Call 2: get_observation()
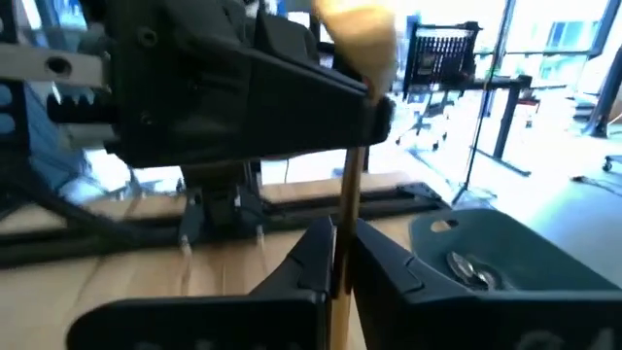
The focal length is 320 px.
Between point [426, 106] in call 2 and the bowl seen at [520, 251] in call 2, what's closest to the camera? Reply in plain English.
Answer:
Of point [426, 106] in call 2 and the bowl seen at [520, 251] in call 2, the camera is closer to the bowl seen at [520, 251] in call 2.
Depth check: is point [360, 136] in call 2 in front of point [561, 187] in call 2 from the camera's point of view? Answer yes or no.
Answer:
yes
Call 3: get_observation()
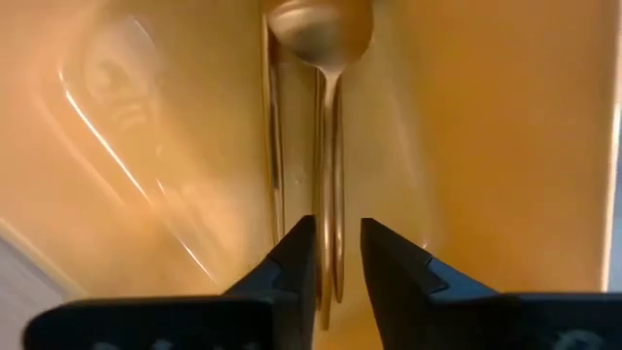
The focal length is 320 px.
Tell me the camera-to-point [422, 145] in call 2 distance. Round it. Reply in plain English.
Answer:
Along the camera's viewing axis, point [422, 145] in call 2 is 3.52 meters out.
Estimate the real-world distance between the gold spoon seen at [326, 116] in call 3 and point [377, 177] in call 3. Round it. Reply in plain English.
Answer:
Measured in 3D, the distance from the gold spoon seen at [326, 116] in call 3 to point [377, 177] in call 3 is 0.04 meters.
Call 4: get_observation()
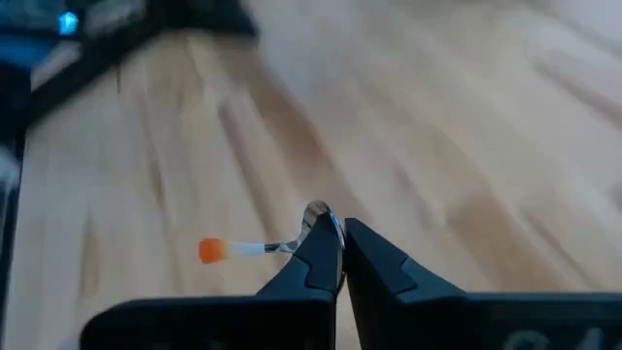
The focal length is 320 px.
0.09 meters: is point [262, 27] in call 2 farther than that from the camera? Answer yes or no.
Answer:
yes
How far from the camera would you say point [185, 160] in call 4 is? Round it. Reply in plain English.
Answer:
Point [185, 160] in call 4 has a depth from the camera of 0.36 meters.
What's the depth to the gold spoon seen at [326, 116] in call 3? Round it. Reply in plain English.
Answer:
The estimated depth of the gold spoon seen at [326, 116] in call 3 from the camera is 0.12 meters.
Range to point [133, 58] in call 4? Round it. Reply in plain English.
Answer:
The depth of point [133, 58] in call 4 is 0.50 meters.
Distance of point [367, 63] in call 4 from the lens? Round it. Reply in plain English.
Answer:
Seen from the camera, point [367, 63] in call 4 lies at a depth of 0.32 meters.
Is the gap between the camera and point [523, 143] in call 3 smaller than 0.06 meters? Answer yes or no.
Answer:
no
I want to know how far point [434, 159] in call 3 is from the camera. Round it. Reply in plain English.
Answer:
Point [434, 159] in call 3 appears at a camera distance of 0.14 meters.
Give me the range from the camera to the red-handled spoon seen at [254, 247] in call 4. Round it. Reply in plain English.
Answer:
Looking through the camera, the red-handled spoon seen at [254, 247] in call 4 is about 0.28 meters away.
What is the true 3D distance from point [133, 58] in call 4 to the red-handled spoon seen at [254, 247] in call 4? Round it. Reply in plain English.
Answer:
From point [133, 58] in call 4 to the red-handled spoon seen at [254, 247] in call 4 it is 0.41 meters.
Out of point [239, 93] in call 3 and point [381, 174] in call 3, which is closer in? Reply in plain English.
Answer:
For point [239, 93] in call 3 versus point [381, 174] in call 3, closer to the camera is point [239, 93] in call 3.
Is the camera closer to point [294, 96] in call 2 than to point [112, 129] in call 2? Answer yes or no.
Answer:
yes
